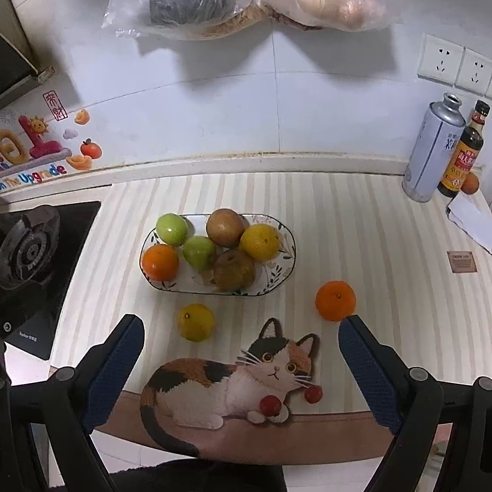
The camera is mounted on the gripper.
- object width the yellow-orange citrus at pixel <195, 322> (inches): 2.2
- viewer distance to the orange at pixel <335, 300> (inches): 14.5
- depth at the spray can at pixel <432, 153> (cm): 39.0
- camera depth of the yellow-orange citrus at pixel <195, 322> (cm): 37.2
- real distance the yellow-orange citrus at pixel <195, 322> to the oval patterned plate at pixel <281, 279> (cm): 14.8
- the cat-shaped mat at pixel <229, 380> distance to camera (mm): 369
